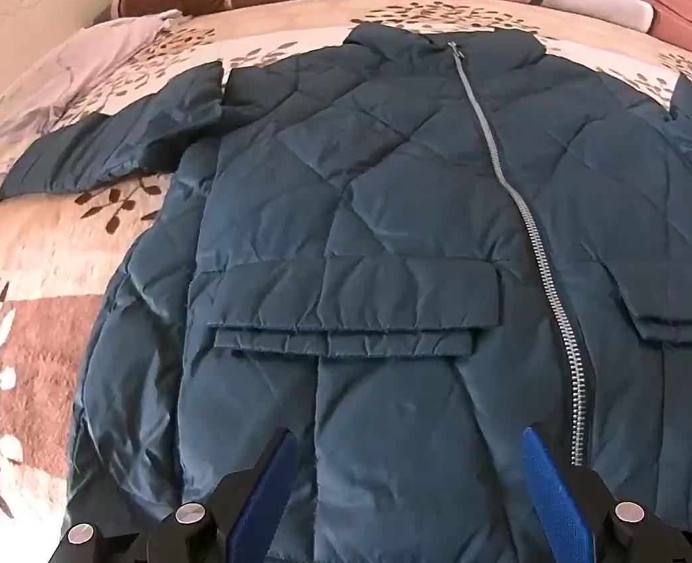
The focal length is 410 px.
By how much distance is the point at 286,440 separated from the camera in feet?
0.33

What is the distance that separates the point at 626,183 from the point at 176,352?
327 millimetres

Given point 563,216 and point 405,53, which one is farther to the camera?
point 405,53

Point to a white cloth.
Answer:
(35, 105)

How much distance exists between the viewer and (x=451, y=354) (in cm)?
17.1

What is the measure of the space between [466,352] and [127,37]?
96.5 cm

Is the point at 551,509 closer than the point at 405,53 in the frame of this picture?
Yes

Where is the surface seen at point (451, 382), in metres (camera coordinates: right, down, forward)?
(0.044, 0.043, 0.166)

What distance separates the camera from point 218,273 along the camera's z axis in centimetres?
22.5

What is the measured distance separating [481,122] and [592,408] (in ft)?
0.87

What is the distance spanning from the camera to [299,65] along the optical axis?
405 mm

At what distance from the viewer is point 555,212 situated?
0.23 m

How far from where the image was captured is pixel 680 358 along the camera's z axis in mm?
162

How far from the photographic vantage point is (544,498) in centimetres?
8.1

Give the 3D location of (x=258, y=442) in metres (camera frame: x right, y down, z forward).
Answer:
(-0.040, 0.068, 0.165)

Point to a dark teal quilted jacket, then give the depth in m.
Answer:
[402, 253], 0.210 m

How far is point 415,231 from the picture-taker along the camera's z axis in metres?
0.22

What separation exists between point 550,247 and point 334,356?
5.34 inches

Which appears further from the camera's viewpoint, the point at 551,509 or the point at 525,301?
the point at 525,301
